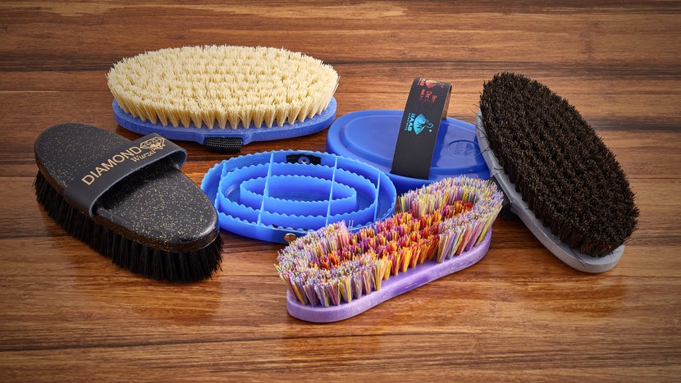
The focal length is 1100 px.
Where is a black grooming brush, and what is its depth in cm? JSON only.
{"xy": [556, 171], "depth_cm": 89.8}
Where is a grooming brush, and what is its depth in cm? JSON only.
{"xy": [390, 250], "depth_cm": 82.8}
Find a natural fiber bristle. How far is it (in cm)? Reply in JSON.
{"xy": [221, 86], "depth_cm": 103.3}
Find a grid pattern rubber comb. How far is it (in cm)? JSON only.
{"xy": [296, 193], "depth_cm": 93.6}
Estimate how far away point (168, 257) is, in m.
0.830
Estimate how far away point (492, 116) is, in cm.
96.3
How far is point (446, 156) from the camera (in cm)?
98.9
